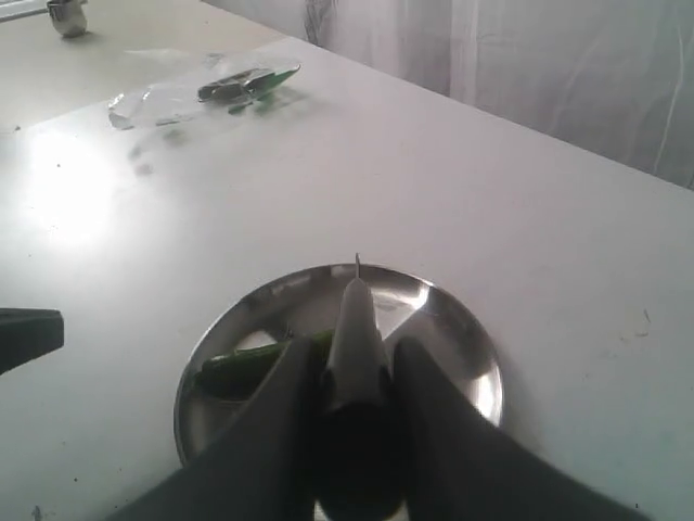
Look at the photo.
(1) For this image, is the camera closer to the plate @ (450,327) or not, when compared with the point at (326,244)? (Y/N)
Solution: Y
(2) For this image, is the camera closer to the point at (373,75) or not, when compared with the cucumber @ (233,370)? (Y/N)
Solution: N
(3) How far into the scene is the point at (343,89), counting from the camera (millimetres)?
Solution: 891 mm from the camera.
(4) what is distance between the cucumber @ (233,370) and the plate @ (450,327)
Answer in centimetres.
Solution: ~19.1 cm
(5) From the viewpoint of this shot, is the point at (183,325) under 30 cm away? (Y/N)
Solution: N
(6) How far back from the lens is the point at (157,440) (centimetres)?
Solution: 41.4 cm from the camera.
